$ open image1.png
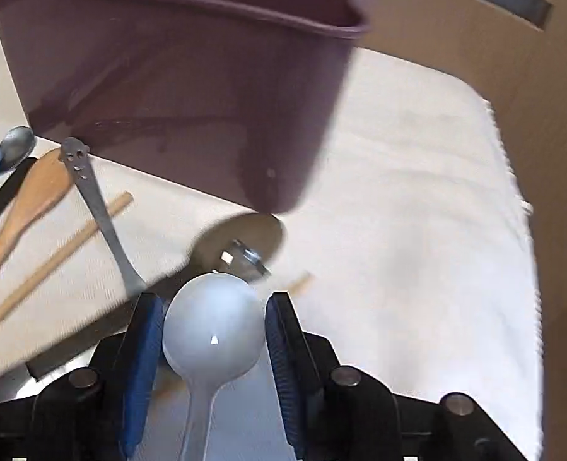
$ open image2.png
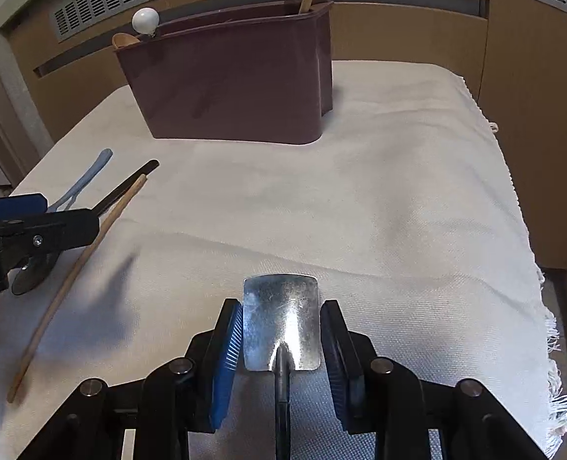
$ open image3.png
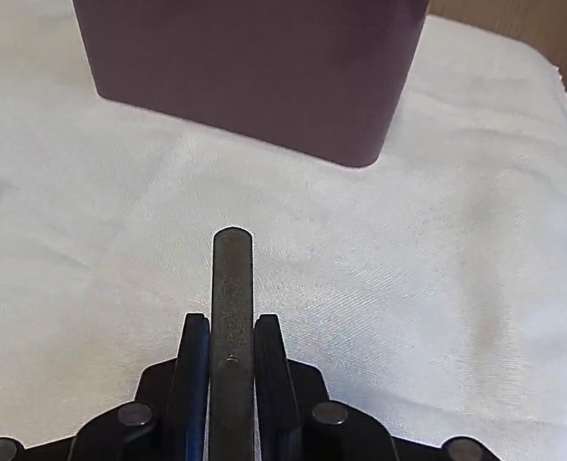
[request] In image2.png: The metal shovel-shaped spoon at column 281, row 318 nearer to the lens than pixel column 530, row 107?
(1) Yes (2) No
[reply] (1) Yes
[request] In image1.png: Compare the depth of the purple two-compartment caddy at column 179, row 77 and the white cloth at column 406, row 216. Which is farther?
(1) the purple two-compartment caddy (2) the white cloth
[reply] (2) the white cloth
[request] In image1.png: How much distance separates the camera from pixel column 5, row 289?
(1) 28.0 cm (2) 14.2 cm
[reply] (2) 14.2 cm
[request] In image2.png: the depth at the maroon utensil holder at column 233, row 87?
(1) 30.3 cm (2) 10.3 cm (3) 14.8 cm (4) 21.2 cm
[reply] (4) 21.2 cm
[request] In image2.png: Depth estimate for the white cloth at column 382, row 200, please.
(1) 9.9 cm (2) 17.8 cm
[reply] (2) 17.8 cm
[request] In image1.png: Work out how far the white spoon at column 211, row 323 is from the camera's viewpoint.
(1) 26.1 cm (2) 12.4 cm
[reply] (2) 12.4 cm
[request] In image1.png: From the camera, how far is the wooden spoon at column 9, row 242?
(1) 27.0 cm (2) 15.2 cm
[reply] (2) 15.2 cm
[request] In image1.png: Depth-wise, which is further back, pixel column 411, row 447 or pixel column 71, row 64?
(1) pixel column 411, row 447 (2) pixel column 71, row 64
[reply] (2) pixel column 71, row 64
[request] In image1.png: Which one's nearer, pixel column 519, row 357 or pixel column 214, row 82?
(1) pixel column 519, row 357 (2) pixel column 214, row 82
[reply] (2) pixel column 214, row 82
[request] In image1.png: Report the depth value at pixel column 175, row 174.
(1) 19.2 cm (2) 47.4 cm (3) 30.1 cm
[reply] (1) 19.2 cm
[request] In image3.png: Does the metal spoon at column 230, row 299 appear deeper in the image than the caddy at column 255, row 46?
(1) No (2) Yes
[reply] (1) No
